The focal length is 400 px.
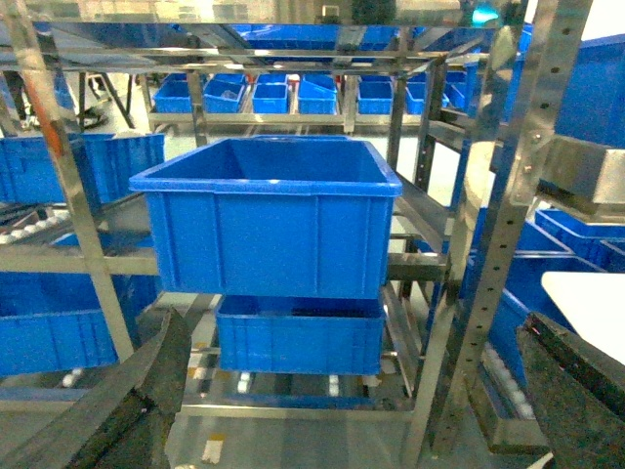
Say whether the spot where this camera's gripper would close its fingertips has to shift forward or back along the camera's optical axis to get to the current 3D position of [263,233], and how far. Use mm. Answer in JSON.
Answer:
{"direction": "forward", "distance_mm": 428}

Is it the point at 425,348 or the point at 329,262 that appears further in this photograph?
the point at 425,348

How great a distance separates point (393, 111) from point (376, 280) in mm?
873

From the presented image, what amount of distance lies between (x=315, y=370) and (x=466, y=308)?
416mm

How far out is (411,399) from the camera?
0.942m

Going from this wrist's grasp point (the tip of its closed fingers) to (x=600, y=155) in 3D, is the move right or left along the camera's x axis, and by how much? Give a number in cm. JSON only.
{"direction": "right", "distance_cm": 35.7}

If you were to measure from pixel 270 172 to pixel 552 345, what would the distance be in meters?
0.914

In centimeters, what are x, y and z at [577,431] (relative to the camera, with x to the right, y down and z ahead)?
(5.0, 3.7, 7.7)

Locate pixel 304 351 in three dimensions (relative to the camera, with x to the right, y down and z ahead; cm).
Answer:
(-4.3, 27.5, 99.5)

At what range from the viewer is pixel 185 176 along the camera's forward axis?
66.6 cm

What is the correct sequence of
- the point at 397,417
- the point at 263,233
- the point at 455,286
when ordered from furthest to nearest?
1. the point at 397,417
2. the point at 455,286
3. the point at 263,233

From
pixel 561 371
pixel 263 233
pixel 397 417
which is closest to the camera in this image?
pixel 561 371

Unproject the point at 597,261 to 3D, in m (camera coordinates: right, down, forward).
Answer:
(0.905, 0.063, 1.285)

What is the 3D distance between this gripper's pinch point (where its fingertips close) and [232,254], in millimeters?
462

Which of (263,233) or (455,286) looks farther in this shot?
(455,286)

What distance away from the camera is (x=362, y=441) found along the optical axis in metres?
1.142

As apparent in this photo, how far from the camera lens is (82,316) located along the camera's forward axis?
37.77 inches

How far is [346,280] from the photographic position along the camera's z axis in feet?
1.828

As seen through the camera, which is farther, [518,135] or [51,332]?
[51,332]

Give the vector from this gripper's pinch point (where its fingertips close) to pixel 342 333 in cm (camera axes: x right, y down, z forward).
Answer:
(4.3, 20.3, 87.3)

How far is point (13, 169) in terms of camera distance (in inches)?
39.14

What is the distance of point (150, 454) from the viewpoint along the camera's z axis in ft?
0.276

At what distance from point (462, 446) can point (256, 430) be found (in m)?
0.603

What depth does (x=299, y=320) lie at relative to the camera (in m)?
0.963

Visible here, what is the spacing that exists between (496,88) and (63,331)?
1.066m

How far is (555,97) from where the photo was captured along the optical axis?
0.586 m

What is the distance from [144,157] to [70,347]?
58.4 cm
